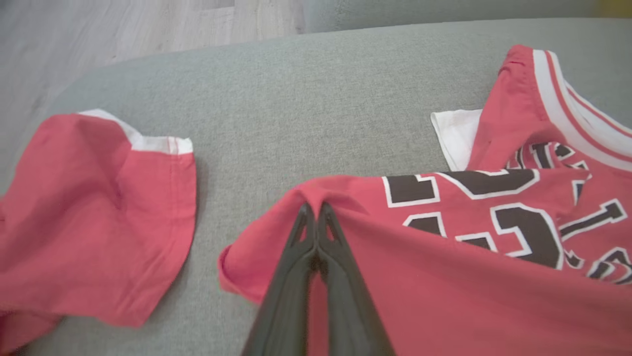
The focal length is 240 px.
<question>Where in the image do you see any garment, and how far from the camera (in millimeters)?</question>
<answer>(444, 277), 124 millimeters</answer>
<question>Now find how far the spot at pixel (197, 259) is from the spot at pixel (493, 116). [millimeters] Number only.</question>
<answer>241</answer>
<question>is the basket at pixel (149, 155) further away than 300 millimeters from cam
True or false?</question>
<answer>not in view</answer>
